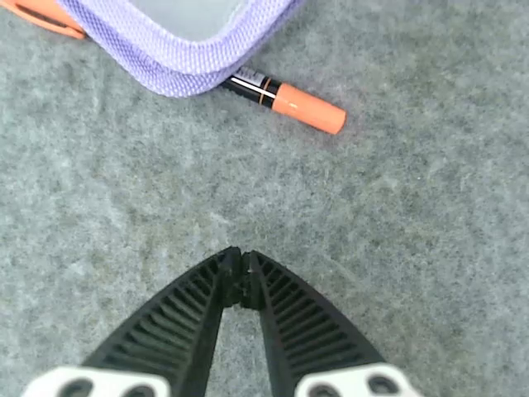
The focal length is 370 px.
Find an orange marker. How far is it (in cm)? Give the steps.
Position in the image: (283, 98)
Edges: (232, 75), (342, 125)
Apparent size = sqrt((342 - 232)^2 + (125 - 75)^2) = 121 px
Real size ≈ 4.8 cm
Depth = focal length * real size / apparent size = 370 * 4.8 / 121 = 14.7 cm
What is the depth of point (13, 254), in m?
0.14
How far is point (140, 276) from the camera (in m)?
0.14
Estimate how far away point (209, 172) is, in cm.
15.0
